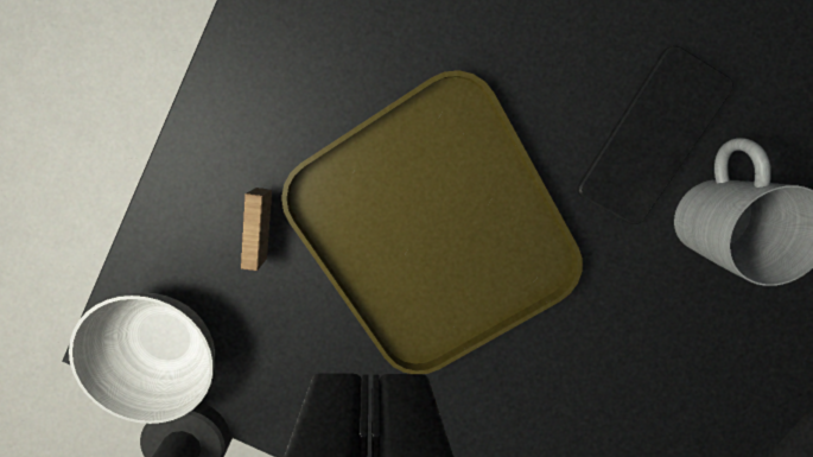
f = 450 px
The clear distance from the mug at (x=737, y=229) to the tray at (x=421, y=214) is 0.098 metres.
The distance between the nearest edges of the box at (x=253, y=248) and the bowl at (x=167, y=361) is 0.063 metres.
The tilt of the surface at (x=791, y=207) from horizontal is 86 degrees.
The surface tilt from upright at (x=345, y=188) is 90 degrees.
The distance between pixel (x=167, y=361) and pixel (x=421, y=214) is 0.305 metres.
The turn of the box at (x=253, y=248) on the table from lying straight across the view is 82 degrees.
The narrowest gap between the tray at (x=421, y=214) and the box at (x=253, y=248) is 0.013 metres.
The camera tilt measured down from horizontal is 76 degrees.
